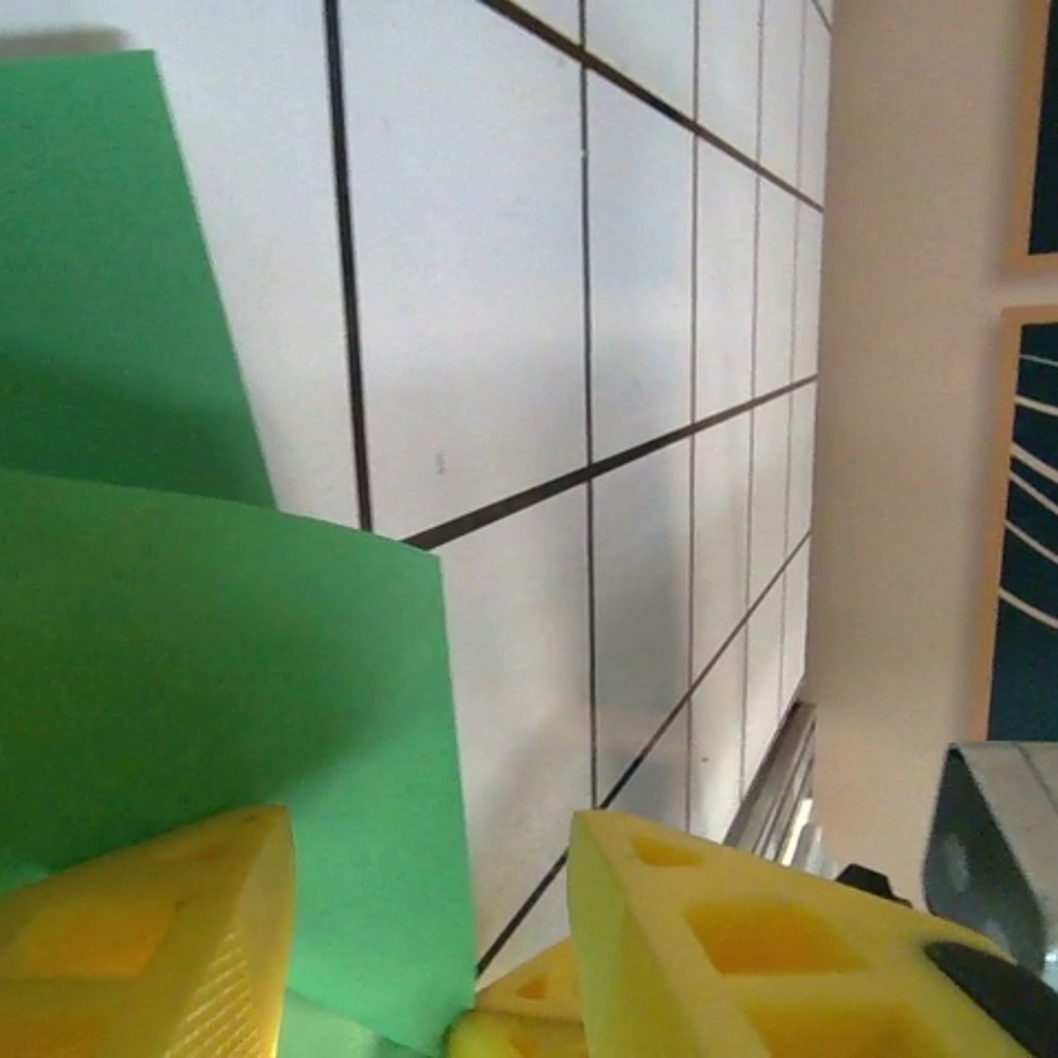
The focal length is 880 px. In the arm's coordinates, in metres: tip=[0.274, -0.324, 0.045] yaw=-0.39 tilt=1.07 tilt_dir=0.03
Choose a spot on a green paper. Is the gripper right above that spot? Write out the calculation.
Green paper: pixel (73, 671)
Where the gripper would land: (280, 811)
Error right in the picture ≈ -0.023 m
Error up in the picture ≈ 0.022 m
Picture right, in the arm's axes = (cos(yaw), sin(yaw)) = (cos(-0.39), sin(-0.39)) = (0.925, -0.380)
Picture up, in the arm's axes = (-sin(yaw), cos(yaw)) = (0.380, 0.925)
Move = error right × picture right + error up × picture up = -0.023 × (0.925, -0.380) + 0.022 × (0.380, 0.925) = (-0.013, 0.029) m
Goal = tip + move = (0.274, -0.324) + (-0.013, 0.029) = (0.261, -0.295) m
Length of the move = √((-0.013)² + 0.029²) = 0.032 m
Lined up (within 0.02 m)? 0.032 ≥ 0.02, so no
